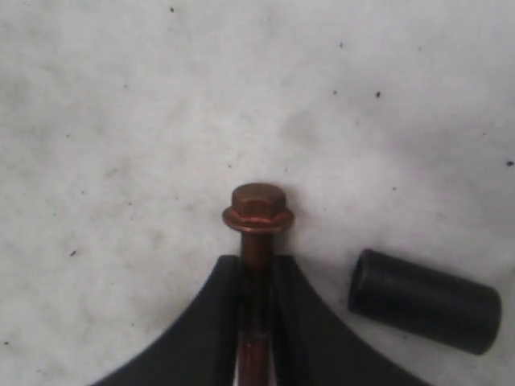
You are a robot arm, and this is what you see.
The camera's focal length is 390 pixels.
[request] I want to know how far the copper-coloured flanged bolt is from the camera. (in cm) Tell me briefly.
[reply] It's about 11cm away.
